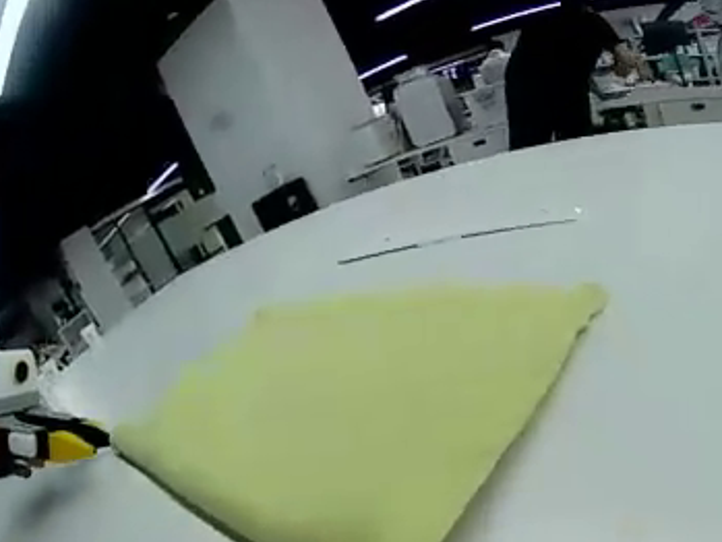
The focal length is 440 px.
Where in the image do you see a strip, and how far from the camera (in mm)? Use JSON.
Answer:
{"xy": [462, 236], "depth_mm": 438}

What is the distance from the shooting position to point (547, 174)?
1.939 ft

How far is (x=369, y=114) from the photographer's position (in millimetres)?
3321

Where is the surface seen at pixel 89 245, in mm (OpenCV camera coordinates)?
(-3664, -602, 5153)

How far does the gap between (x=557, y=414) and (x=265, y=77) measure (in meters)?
2.94

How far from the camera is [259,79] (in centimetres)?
268.6

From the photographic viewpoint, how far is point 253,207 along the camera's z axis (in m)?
2.96

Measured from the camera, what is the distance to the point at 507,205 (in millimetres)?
489

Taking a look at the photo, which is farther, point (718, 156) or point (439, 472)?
point (718, 156)

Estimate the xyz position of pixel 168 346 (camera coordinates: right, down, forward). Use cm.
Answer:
(-29.0, 9.7, 60.3)

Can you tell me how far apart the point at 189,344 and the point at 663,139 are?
81.2 centimetres

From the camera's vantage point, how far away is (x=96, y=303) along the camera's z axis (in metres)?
4.94

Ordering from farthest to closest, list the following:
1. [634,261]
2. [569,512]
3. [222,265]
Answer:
[222,265] > [634,261] > [569,512]

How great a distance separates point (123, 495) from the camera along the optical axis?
24.5 centimetres

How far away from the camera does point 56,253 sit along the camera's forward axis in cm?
471.7

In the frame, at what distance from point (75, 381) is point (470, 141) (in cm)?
209.4

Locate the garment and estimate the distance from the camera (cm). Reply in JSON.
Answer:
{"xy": [361, 412], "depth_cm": 20.4}

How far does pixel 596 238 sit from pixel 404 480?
25.0 centimetres

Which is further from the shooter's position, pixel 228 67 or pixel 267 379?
pixel 228 67
